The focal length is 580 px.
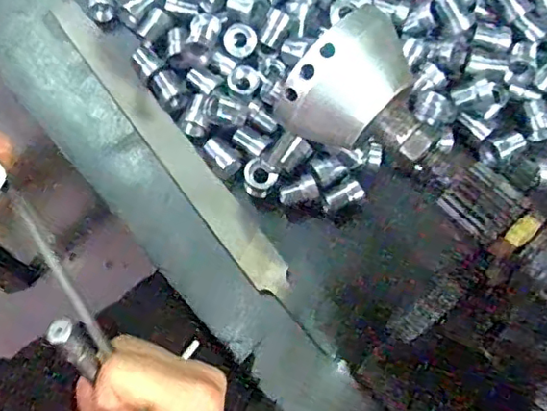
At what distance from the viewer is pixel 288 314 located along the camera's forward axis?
1.138 feet

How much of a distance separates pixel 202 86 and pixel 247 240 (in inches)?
4.13

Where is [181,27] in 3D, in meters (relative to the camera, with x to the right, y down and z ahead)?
(-0.063, -0.121, 0.386)

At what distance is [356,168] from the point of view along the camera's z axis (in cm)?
36.4

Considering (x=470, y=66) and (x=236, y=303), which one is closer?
(x=236, y=303)

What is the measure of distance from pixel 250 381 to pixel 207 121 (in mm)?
162

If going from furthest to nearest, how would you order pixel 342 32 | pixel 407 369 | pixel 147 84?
pixel 147 84 → pixel 407 369 → pixel 342 32

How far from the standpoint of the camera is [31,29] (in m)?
0.392

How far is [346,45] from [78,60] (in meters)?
0.254

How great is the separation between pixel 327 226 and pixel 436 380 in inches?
4.16

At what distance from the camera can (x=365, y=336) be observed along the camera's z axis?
1.123 feet

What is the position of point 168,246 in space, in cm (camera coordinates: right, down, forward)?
(-6.6, 2.6, 35.9)

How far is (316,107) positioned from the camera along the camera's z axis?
20.3cm

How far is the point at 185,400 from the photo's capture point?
24.6 cm

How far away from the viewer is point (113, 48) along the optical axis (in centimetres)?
39.3

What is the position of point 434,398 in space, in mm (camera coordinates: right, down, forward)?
(88, 108, 334)

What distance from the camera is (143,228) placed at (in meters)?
0.364

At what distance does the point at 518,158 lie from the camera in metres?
0.381

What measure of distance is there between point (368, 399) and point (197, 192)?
160 mm

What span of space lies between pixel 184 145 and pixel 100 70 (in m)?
0.082

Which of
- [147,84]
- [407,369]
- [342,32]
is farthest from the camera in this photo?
[147,84]

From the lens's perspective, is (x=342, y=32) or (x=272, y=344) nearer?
(x=342, y=32)

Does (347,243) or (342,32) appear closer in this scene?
(342,32)
